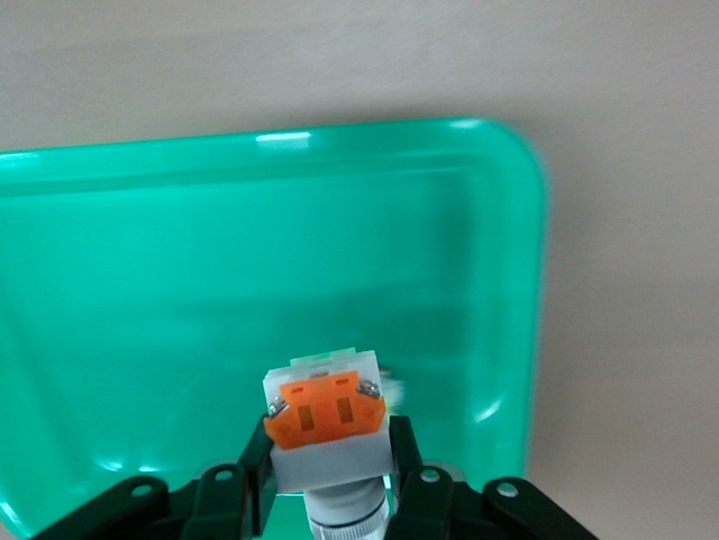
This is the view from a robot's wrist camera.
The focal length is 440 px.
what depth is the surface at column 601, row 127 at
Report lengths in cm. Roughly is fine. 20cm or so.
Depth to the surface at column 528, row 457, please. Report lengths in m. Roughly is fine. I'd estimate 0.28m.
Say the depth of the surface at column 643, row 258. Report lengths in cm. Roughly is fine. About 22cm.
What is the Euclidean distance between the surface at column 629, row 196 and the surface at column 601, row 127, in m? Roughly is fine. 0.04m or so.
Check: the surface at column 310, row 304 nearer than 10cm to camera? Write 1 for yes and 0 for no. 0
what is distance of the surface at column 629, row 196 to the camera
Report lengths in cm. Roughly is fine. Somewhere near 21cm.
